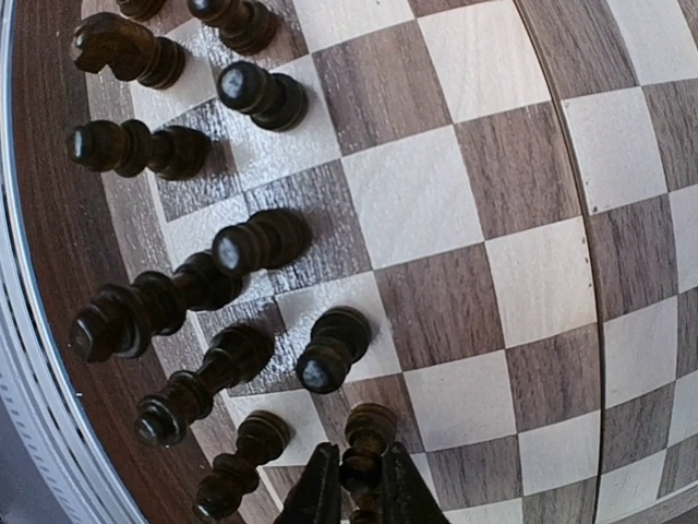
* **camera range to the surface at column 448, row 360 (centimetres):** 9.8
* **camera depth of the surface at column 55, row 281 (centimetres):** 15.6
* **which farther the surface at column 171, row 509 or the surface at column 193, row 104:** surface at column 171, row 509
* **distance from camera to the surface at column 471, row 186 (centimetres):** 8.8
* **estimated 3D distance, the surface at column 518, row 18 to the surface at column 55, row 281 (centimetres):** 23.3
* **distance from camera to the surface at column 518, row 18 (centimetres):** 7.7
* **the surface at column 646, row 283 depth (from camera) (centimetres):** 8.3
